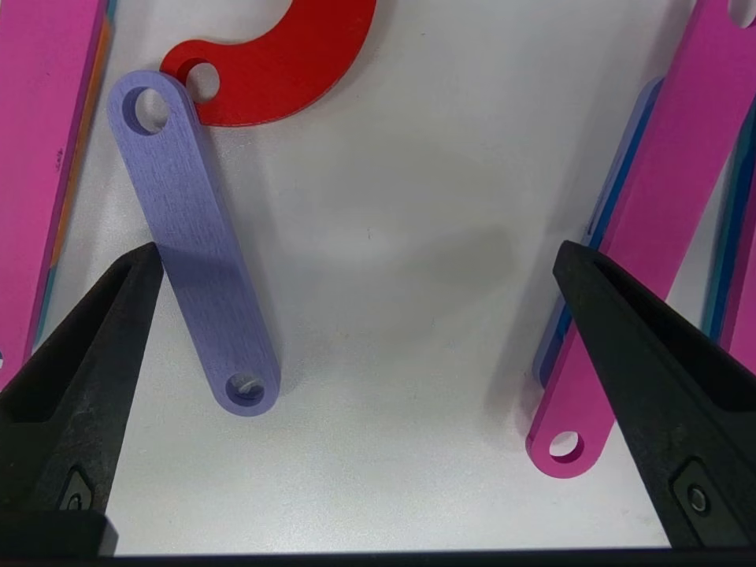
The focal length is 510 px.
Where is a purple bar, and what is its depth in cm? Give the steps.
Location: (194, 243)
Endpoints: (136, 71), (265, 411)
Apparent size = sqrt((265 - 136)^2 + (411 - 71)^2) = 364 px
True size ≈ 8.8 cm
Distance from the camera = focal length * true size / apparent size = 510 * 8.8 / 364 = 12.3 cm
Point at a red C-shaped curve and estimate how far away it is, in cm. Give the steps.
Location: (283, 70)
Endpoints: (267, 31), (297, 111)
Apparent size = sqrt((297 - 267)^2 + (111 - 31)^2) = 85 px
True size ≈ 1.9 cm
Distance from the camera = focal length * true size / apparent size = 510 * 1.9 / 85 = 11.4 cm
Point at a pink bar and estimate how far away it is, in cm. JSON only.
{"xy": [26, 182], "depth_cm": 11.5}
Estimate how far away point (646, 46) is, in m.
0.123
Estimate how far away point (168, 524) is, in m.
0.148
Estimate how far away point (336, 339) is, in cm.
13.7
